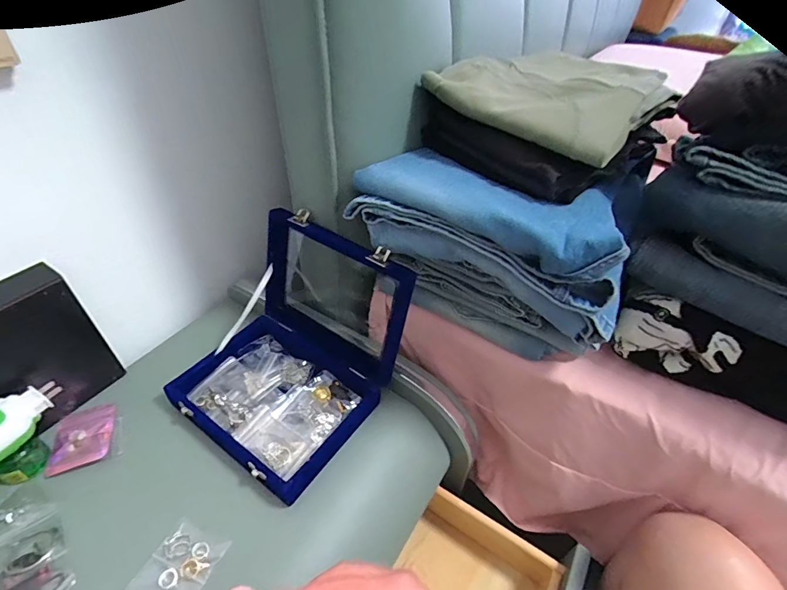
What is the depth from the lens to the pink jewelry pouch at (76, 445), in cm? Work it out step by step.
Edges: (44, 476), (115, 406)
Real size across the view: about 11.0 cm
Apparent size = sqrt((115 - 44)^2 + (476 - 406)^2) = 100 px
Focal length: about 410 px
Depth = focal length * real size / apparent size = 410 * 11.0 / 100 = 45.1 cm
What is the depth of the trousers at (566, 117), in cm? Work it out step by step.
Edges: (420, 79), (653, 120)
Real size across the view: about 26.0 cm
Apparent size = sqrt((653 - 420)^2 + (120 - 79)^2) = 237 px
Depth = focal length * real size / apparent size = 410 * 26.0 / 237 = 45.0 cm
